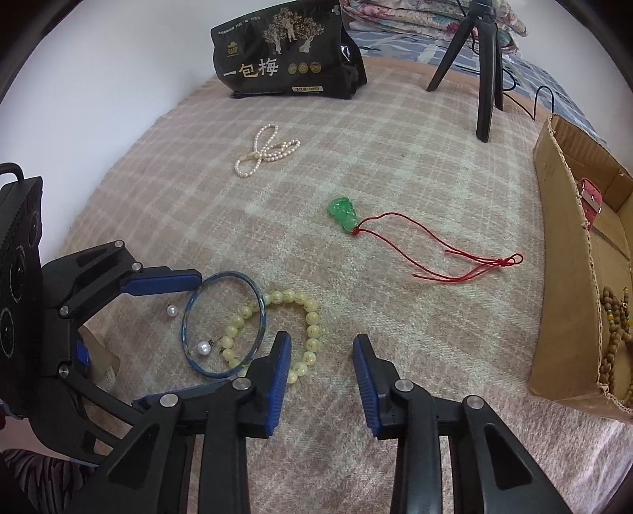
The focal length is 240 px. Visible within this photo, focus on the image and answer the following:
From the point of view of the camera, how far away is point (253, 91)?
0.296 metres

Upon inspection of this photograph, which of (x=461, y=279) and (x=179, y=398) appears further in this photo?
(x=461, y=279)

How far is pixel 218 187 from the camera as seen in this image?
207 mm

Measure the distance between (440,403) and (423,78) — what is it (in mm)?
426

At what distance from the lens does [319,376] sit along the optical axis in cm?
12.4

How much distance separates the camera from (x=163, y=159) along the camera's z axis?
0.269 m

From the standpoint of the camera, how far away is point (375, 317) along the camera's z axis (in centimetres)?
13.2

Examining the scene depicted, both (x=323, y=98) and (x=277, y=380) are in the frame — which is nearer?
(x=277, y=380)

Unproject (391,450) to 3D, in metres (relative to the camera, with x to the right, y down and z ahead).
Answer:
(0.038, 0.092, 0.099)

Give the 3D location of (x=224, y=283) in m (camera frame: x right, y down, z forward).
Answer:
(-0.065, 0.006, 0.160)

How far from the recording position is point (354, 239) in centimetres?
15.6

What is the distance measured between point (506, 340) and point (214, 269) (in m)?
0.201

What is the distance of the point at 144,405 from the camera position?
0.087 metres

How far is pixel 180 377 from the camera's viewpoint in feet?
0.447

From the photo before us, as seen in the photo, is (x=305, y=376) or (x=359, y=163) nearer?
(x=305, y=376)

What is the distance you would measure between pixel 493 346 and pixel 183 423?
0.154 meters

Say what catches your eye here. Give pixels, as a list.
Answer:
- red strap (592, 199)
- pearl necklace (264, 152)
- black snack bag (285, 55)
- cardboard box (569, 277)
- bracelet (312, 316)
- black tripod (484, 67)

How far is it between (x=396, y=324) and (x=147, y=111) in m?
0.605
